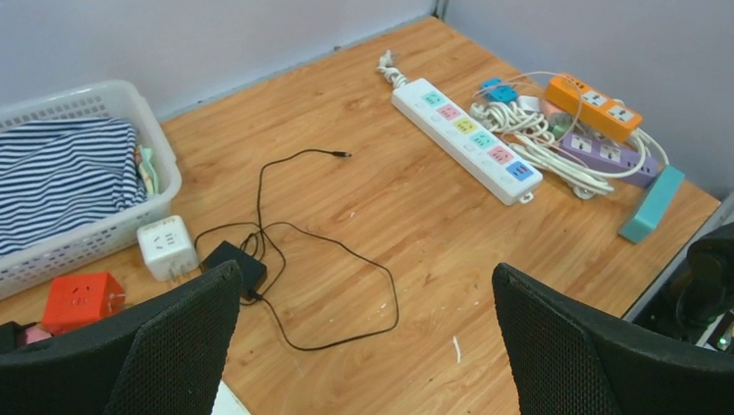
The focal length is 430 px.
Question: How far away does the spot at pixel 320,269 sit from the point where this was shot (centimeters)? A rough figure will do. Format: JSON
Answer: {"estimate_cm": 58}

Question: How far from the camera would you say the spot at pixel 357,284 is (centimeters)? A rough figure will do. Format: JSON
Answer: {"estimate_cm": 57}

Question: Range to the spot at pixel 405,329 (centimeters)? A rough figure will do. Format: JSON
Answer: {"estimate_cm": 54}

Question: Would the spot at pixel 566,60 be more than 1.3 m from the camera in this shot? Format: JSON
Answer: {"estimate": false}

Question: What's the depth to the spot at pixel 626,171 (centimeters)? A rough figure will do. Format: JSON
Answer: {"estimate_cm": 70}

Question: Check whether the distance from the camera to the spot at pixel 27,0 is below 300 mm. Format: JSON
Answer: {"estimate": false}

